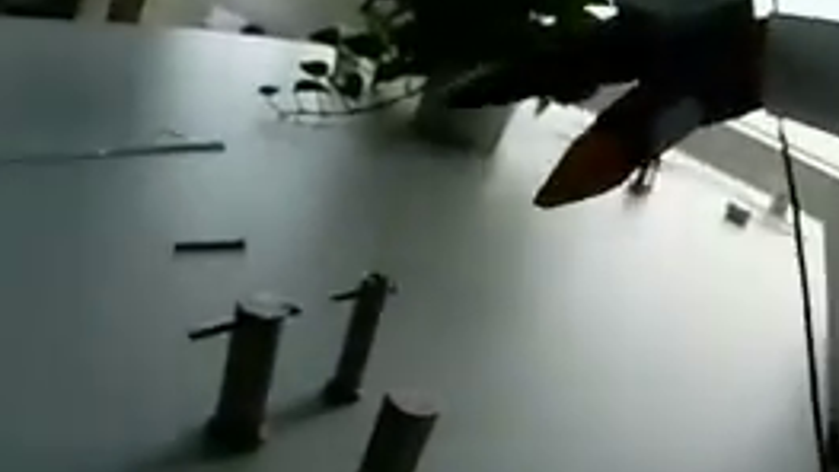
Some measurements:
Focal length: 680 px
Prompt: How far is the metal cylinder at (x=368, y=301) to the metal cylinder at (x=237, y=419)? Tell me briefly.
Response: My estimate is 8 cm.

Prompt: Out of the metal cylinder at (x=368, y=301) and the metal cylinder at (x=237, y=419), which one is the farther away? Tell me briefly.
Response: It would be the metal cylinder at (x=368, y=301).

